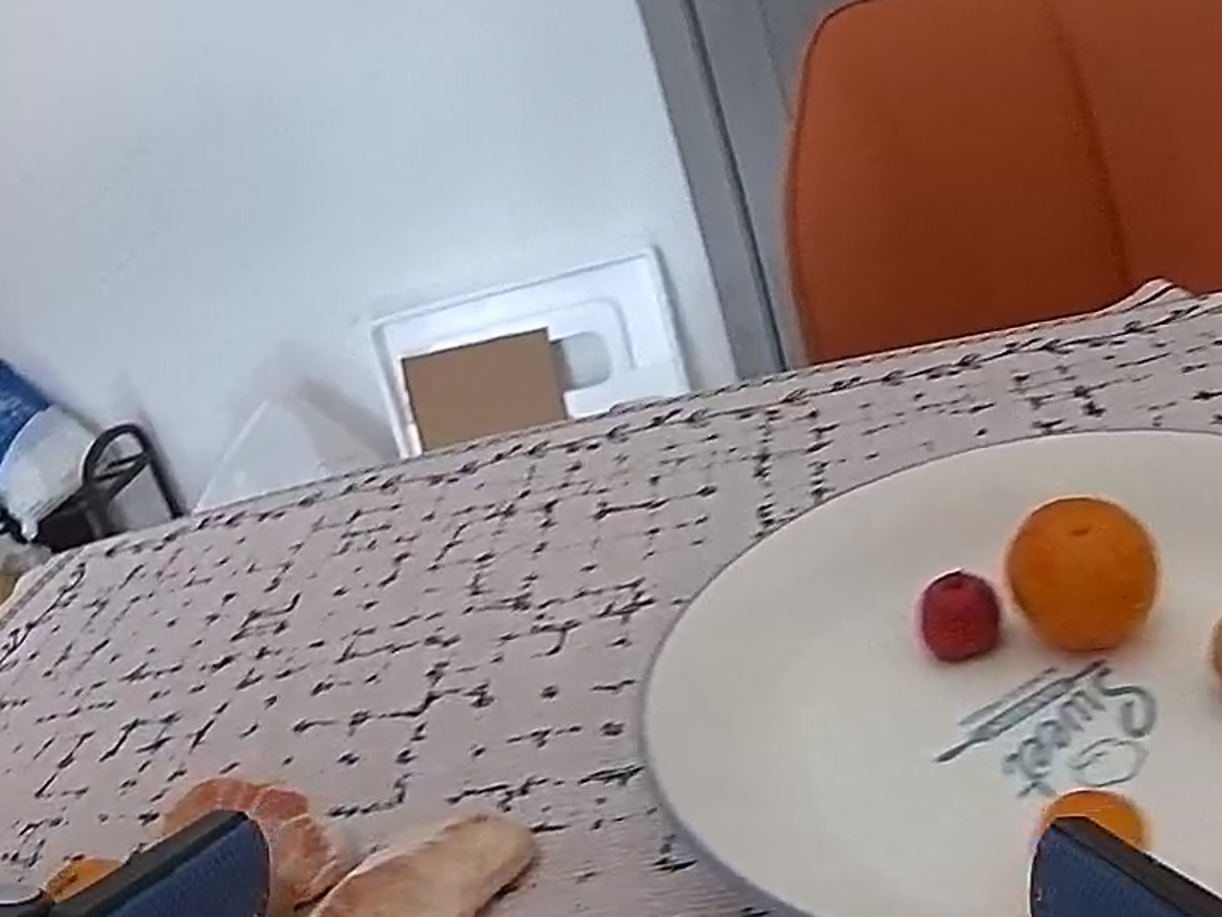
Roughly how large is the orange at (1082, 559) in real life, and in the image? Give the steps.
Physical size ≈ 3.9 cm
Endpoints: (1082, 498), (1082, 652)
Apparent size = 652 - 498 = 154 px
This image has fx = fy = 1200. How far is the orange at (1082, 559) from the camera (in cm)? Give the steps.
Depth = focal length · physical size / apparent size = 1200 · 3.9 / 154 = 30.4 cm
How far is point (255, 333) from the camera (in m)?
1.831
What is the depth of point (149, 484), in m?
1.923
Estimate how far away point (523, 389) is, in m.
1.765
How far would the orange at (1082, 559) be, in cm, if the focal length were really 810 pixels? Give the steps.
Depth = focal length · physical size / apparent size = 810 · 3.9 / 154 = 20.5 cm
